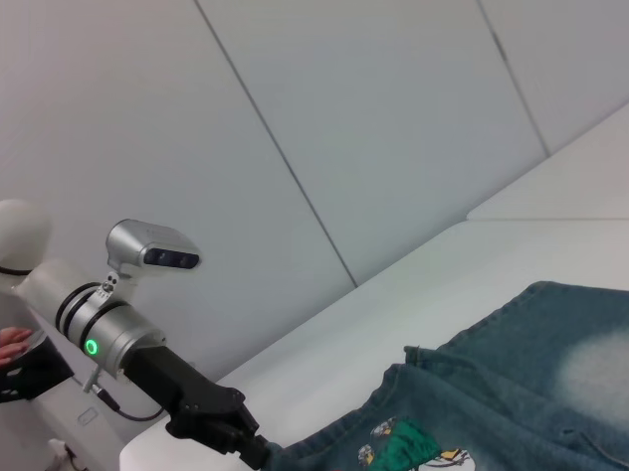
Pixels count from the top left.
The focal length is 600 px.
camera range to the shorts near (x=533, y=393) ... 17 inches
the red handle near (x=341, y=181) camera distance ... not in the image
